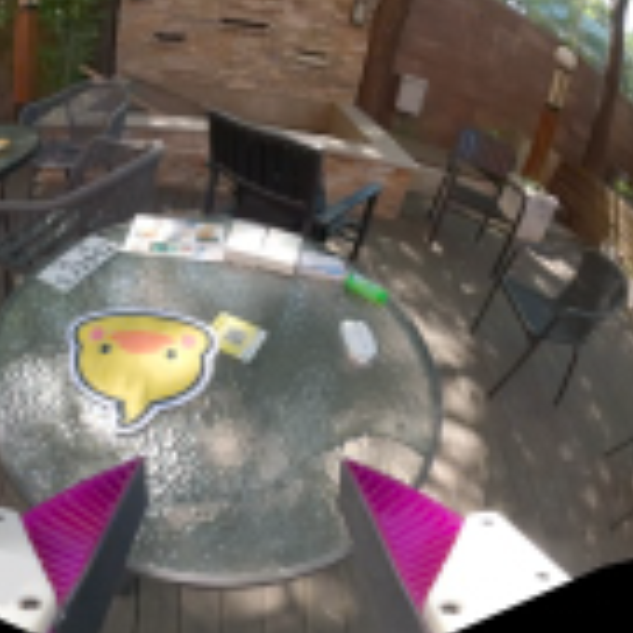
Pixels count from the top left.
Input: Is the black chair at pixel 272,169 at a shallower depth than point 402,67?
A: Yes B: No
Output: A
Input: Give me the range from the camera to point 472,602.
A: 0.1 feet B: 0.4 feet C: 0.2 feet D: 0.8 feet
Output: C
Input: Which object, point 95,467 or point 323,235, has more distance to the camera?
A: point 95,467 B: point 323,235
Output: B
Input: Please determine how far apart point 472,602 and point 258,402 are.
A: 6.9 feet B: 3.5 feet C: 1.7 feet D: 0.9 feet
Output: C
